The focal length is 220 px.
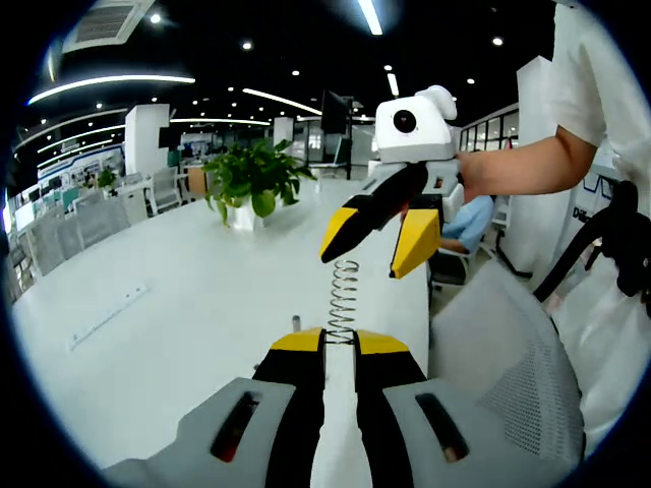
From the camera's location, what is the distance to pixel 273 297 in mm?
401

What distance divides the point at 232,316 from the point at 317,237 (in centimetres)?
40.0

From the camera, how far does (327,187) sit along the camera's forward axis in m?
1.50

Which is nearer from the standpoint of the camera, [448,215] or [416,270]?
[448,215]

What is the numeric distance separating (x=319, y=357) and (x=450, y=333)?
0.29 m

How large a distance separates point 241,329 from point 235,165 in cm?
47.3

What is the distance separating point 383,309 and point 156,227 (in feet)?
3.00

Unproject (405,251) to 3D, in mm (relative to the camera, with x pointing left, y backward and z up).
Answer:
(-42, -125, -7)

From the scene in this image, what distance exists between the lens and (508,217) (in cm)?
189.6

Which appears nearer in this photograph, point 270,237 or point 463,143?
point 270,237

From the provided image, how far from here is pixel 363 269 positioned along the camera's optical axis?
0.52 m

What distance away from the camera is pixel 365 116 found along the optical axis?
16.821 feet

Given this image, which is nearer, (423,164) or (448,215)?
(448,215)

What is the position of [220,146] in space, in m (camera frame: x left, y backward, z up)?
(3.201, -5.001, 2.569)

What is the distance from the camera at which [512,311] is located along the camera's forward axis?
0.19m

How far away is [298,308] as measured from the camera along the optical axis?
1.245 feet

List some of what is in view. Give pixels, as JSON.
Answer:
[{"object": "held spring", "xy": [343, 295]}]

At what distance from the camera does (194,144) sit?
466.2 centimetres
